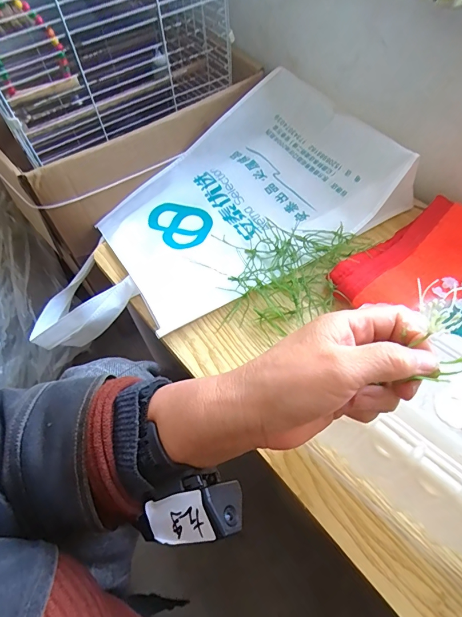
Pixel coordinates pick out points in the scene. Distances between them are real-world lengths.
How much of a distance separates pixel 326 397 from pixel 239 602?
2.020 feet

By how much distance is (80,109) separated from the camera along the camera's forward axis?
1.816 feet

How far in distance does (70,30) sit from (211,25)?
21.2 cm

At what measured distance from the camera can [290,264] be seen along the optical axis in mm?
437

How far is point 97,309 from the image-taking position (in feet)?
1.44

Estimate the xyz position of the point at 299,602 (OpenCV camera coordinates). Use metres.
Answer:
(0.113, 0.486, 0.605)

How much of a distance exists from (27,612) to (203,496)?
0.330 ft

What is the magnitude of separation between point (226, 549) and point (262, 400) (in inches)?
23.53

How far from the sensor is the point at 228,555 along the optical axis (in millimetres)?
653

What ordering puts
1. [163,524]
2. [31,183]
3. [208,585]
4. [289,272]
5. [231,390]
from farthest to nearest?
[208,585] > [31,183] > [289,272] > [163,524] > [231,390]

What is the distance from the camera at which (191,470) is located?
0.774ft

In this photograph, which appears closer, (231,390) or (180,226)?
(231,390)

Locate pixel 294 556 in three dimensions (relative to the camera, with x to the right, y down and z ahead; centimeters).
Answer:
(11.2, 43.7, 64.6)

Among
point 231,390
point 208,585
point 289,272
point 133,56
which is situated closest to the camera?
point 231,390

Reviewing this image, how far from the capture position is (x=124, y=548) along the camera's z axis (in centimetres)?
37.6

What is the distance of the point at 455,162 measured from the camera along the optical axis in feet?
1.52

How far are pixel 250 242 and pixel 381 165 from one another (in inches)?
7.48

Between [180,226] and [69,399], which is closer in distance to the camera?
[69,399]

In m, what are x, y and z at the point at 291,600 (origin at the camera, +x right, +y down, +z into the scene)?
(0.100, 0.485, 0.610)

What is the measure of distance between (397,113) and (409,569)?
506mm

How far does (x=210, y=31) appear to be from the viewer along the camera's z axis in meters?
0.56

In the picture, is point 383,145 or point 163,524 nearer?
point 163,524

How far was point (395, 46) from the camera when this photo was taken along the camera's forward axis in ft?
1.43
